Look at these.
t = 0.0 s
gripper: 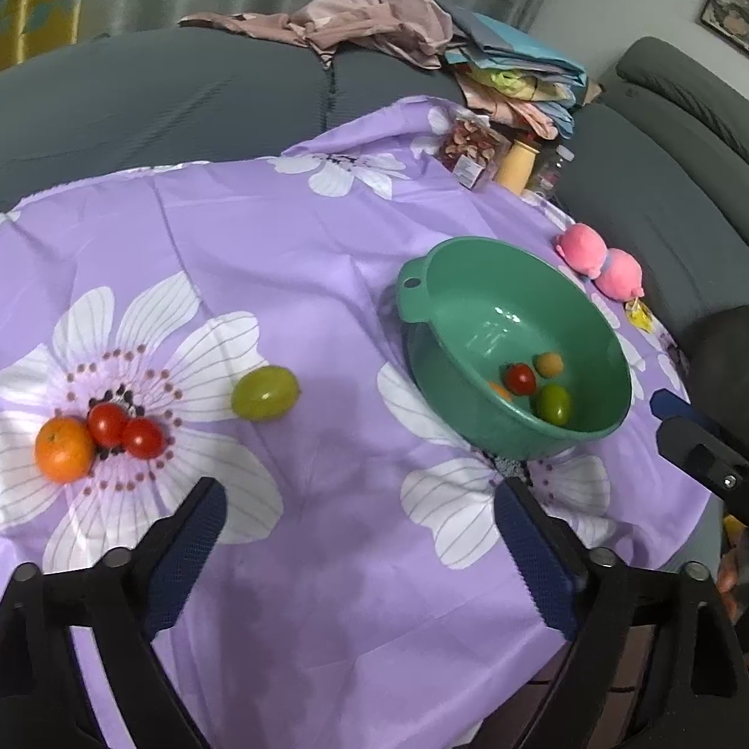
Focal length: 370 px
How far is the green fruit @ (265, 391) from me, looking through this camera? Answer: about 22.8 cm
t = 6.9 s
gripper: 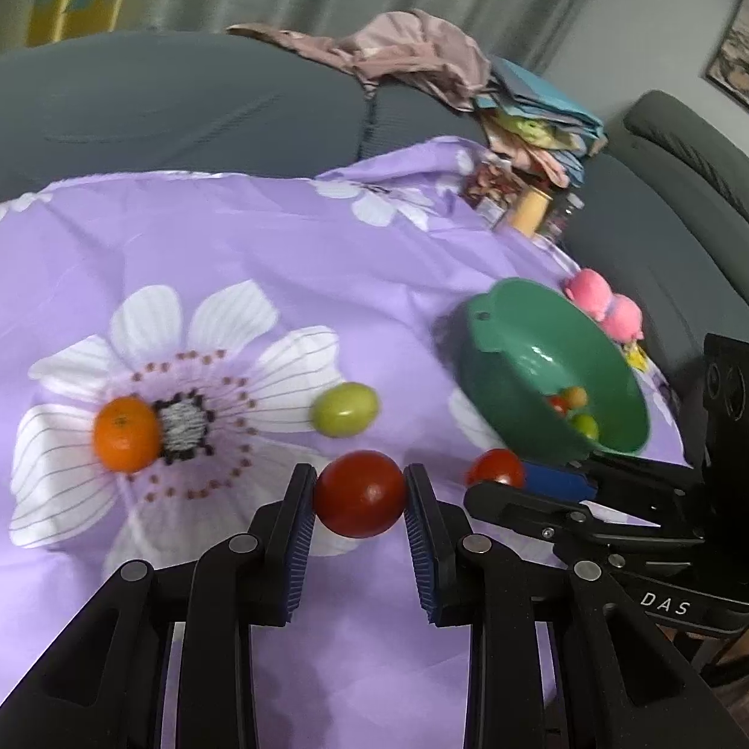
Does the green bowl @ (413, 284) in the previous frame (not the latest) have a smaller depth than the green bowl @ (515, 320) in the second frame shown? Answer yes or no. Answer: yes
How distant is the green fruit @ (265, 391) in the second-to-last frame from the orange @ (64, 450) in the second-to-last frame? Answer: about 13.5 cm
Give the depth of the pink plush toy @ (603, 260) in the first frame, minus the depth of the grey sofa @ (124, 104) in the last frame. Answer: 20.2 cm
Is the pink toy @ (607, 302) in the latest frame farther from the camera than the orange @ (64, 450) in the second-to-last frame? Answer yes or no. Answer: yes
